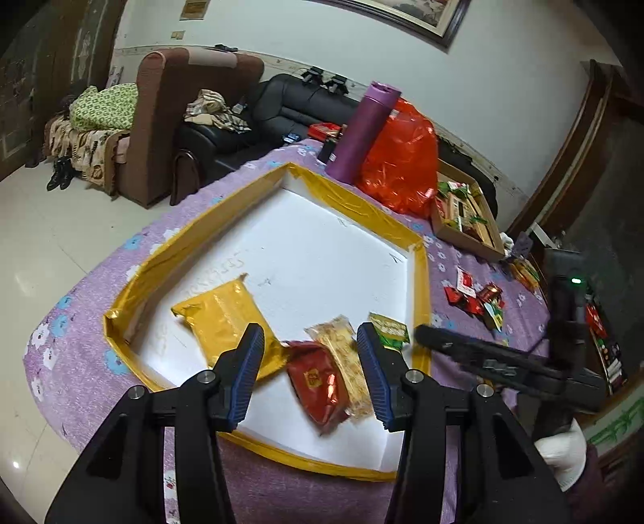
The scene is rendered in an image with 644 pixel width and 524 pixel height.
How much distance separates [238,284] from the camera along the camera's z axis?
180 mm

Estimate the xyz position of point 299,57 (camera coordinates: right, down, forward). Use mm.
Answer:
(-79, -1493, 1324)

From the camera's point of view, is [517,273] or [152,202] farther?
[152,202]

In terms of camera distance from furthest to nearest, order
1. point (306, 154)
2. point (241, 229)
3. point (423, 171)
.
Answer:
point (306, 154)
point (423, 171)
point (241, 229)

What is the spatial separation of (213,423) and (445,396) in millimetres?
79

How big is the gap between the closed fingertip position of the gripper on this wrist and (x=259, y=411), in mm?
77

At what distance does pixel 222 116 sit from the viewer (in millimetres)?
1115

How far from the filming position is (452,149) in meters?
1.413

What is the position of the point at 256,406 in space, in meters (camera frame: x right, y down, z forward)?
(-0.037, 0.098, 0.149)

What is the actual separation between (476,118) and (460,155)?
13.26 inches

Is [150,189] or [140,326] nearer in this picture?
[140,326]

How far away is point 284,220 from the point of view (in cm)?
30.6

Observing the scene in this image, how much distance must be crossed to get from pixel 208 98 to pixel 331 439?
1.429 metres

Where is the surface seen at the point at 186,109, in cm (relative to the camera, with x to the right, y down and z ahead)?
(-65.2, -81.9, 100.3)

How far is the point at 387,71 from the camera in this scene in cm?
125.8

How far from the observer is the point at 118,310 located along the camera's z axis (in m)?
0.115

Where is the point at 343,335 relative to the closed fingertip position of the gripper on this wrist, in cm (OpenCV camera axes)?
(2.9, 2.6, 7.8)

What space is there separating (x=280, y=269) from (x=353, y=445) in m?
0.176

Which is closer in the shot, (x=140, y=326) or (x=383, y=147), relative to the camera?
(x=140, y=326)

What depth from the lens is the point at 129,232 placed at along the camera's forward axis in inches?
42.50

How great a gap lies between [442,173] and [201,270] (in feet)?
2.251

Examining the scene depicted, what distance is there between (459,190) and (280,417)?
63.2 cm

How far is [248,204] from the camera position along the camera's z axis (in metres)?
0.281

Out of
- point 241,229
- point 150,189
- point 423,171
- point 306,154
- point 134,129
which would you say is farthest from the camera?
point 150,189

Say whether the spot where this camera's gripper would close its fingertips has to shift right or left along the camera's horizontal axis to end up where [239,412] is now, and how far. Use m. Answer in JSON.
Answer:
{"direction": "left", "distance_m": 0.024}

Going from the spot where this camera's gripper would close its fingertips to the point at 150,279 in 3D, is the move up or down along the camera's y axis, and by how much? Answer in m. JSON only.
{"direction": "up", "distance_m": 0.024}

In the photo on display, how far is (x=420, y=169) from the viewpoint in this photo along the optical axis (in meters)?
0.439
